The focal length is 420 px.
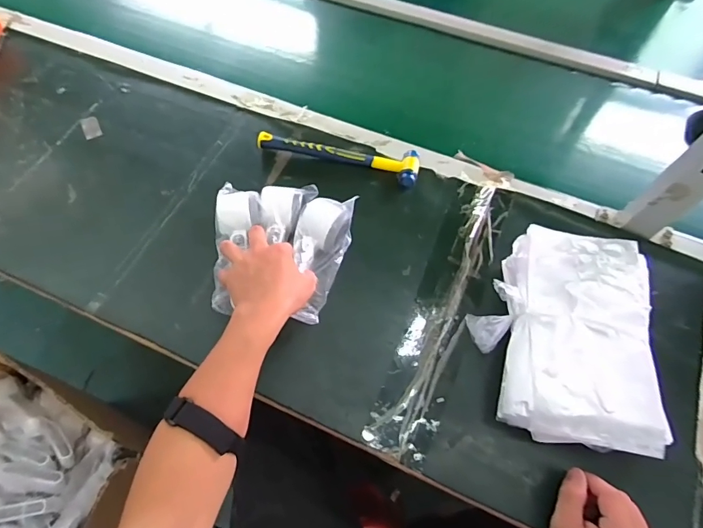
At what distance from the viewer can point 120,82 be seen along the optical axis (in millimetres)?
707

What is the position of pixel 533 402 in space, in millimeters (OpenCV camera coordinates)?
(192, 148, 451)

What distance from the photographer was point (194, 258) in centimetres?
55.1

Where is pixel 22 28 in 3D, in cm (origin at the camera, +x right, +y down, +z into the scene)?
(-61.5, -43.8, 76.1)

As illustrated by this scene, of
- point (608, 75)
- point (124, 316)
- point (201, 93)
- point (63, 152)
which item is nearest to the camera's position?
point (124, 316)

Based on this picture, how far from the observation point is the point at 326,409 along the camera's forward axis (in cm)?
47.6

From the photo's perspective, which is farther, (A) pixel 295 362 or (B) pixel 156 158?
(B) pixel 156 158

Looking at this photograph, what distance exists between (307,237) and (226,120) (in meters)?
0.29

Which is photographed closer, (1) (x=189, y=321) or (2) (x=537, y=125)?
(1) (x=189, y=321)

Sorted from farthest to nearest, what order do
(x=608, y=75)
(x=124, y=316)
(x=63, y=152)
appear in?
1. (x=608, y=75)
2. (x=63, y=152)
3. (x=124, y=316)

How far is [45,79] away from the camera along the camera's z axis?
2.297ft

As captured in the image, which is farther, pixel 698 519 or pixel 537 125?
pixel 537 125

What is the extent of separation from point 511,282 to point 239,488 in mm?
481

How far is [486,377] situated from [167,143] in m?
0.58

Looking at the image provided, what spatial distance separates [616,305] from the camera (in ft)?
1.64

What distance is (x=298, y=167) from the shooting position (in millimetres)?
641

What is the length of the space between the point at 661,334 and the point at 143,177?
2.433 feet

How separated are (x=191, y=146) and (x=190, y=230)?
0.17m

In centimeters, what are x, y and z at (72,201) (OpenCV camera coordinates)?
(-41.6, -9.3, 59.7)

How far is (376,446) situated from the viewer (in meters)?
0.46

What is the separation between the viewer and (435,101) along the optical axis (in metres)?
0.95

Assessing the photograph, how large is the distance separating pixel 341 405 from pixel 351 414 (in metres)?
0.01

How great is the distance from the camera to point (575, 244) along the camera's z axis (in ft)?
1.75
